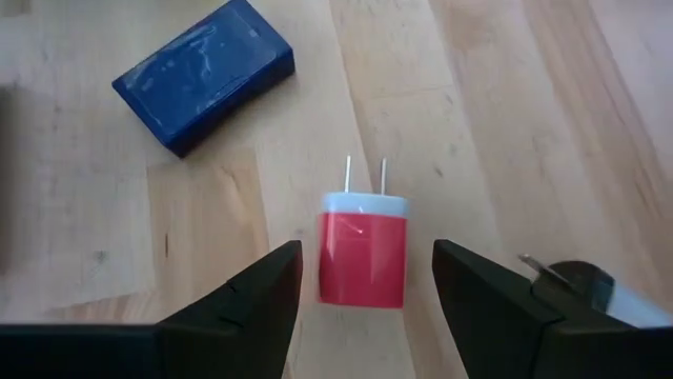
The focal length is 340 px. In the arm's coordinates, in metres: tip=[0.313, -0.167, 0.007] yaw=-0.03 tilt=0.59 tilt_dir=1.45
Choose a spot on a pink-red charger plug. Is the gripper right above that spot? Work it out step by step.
Pink-red charger plug: at (363, 253)
Going straight down, the gripper lands at: (371, 252)
Gap right in the image ≈ -0.004 m
Gap up in the image ≈ -0.001 m
Image right, in the arm's axes = (cos(yaw), sin(yaw)) = (cos(-0.03), sin(-0.03)) = (1.000, -0.030)
Image up, in the arm's axes = (-sin(yaw), cos(yaw)) = (0.030, 1.000)
Move = gap right · image right + gap up · image up = -0.004 · (1.000, -0.030) + (-0.001) · (0.030, 1.000) = (-0.004, -0.001) m
Target = tip + move = (0.313, -0.167) + (-0.004, -0.001) = (0.309, -0.168) m
Length of the move = √((-0.004)² + (-0.001)²) = 0.004 m
Lined up (within 0.02 m)? 0.004 < 0.02, so yes
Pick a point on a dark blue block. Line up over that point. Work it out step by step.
Dark blue block: at (205, 74)
Going straight down, the gripper lands at: (371, 252)
Gap right in the image ≈ -0.060 m
Gap up in the image ≈ 0.065 m
Image right, in the arm's axes = (cos(yaw), sin(yaw)) = (cos(-0.03), sin(-0.03)) = (1.000, -0.030)
Image up, in the arm's axes = (-sin(yaw), cos(yaw)) = (0.030, 1.000)
Move = gap right · image right + gap up · image up = -0.060 · (1.000, -0.030) + 0.065 · (0.030, 1.000) = (-0.058, 0.067) m
Target = tip + move = (0.313, -0.167) + (-0.058, 0.067) = (0.255, -0.100) m
Length of the move = √((-0.058)² + 0.067²) = 0.089 m
Lined up already (within 0.02 m)? 0.089 ≥ 0.02, so no
